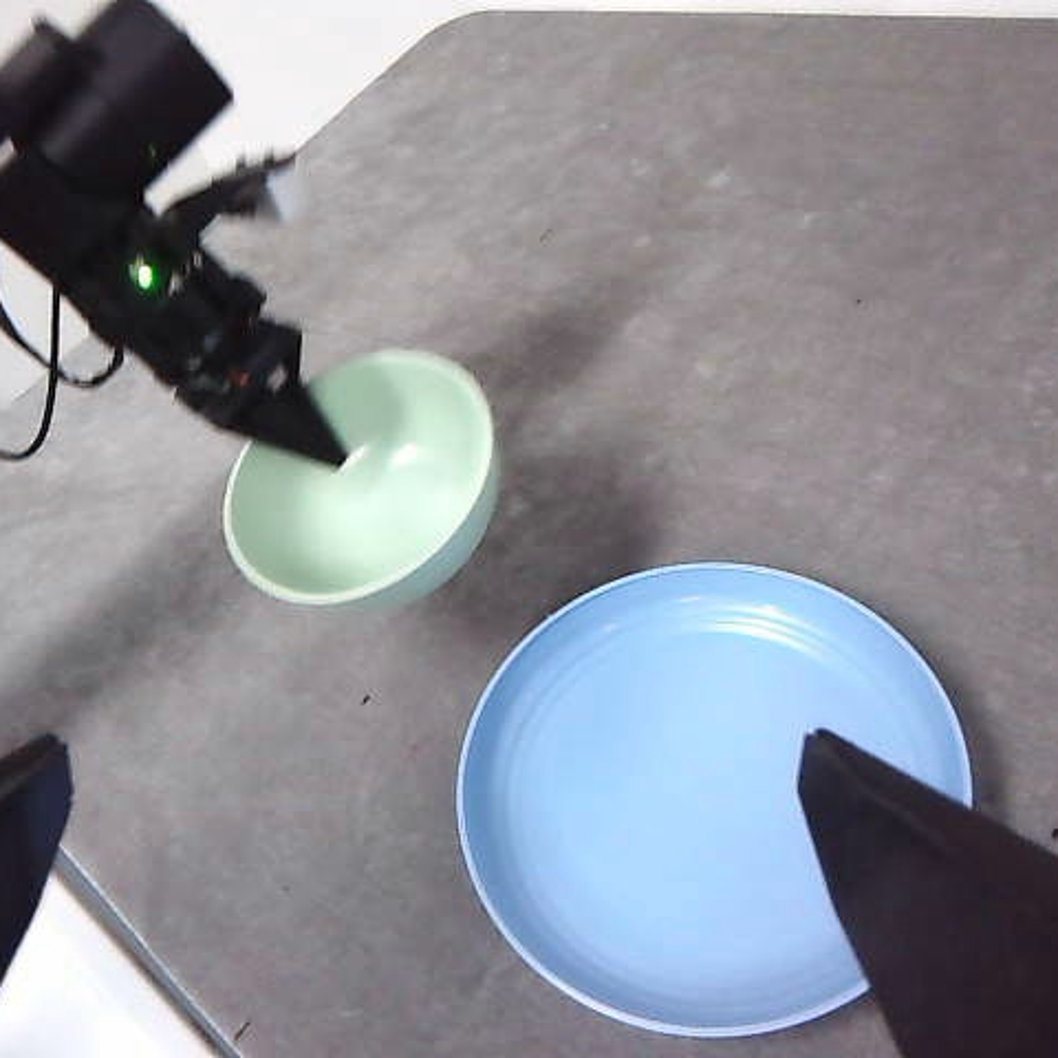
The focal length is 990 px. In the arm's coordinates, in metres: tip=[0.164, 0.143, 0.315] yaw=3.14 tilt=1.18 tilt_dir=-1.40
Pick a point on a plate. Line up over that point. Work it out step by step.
Plate: pixel (713, 796)
Where the gripper would land: below the picture
Gap right in the picture: about 0.008 m
Gap up in the picture: about 0.143 m
Picture right, in the arm's axes = (cos(yaw), sin(yaw)) = (cos(3.14), sin(3.14)) = (-1.000, 0.002)
Picture up, in the arm's axes = (-sin(yaw), cos(yaw)) = (-0.002, -1.000)
Move = gap right * picture right + gap up * picture up = 0.008 * (-1.000, 0.002) + 0.143 * (-0.002, -1.000) = (-0.008, -0.143) m
New position = tip + move = (0.164, 0.143) + (-0.008, -0.143) = (0.156, 0.000) m
Length of the move = sqrt((-0.008)^2 + (-0.143)^2) = 0.143 m
Lined up already (within 0.02 m)? 0.143 >= 0.02, so no
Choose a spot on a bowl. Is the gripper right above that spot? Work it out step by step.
Bowl: pixel (375, 486)
Where the gripper would land: below the picture
Gap right in the picture: about -0.114 m
Gap up in the picture: about 0.299 m
Picture right, in the arm's axes = (cos(yaw), sin(yaw)) = (cos(3.14), sin(3.14)) = (-1.000, 0.002)
Picture up, in the arm's axes = (-sin(yaw), cos(yaw)) = (-0.002, -1.000)
Move = gap right * picture right + gap up * picture up = -0.114 * (-1.000, 0.002) + 0.299 * (-0.002, -1.000) = (0.113, -0.299) m
New position = tip + move = (0.164, 0.143) + (0.113, -0.299) = (0.277, -0.156) m
Length of the move = sqrt(0.113^2 + (-0.299)^2) = 0.320 m
Lined up (within 0.02 m)? 0.320 >= 0.02, so no
